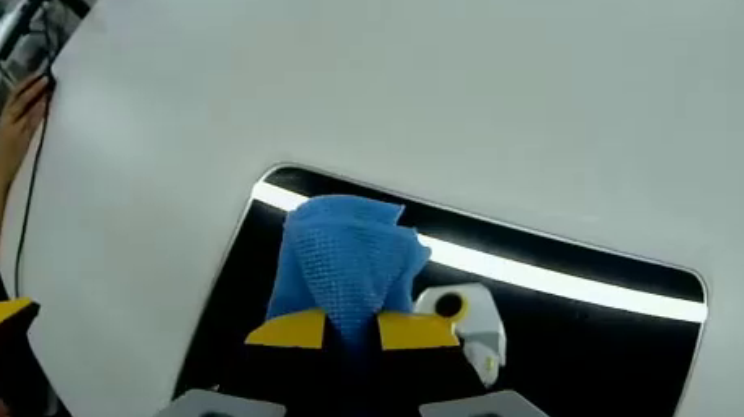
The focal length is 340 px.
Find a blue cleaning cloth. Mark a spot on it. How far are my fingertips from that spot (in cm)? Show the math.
Where the fingertips would meet: pixel (364, 298), depth ≈ 12.8 cm
Blue cleaning cloth: pixel (350, 263), depth ≈ 10.4 cm
Ahead = object depth − fingertip depth = 10.4 − 12.8 = -2.4 cm
Right of the fingertips ≈ -0.7 cm
Down from the fingertips ≈ -2.3 cm
Total distance = √(ahead² + right² + down²) = √((-2.4)² + (-0.7)² + (-2.3)²) = 3.4 cm
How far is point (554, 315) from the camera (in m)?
0.103
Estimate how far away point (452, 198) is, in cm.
14.1
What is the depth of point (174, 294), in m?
0.163
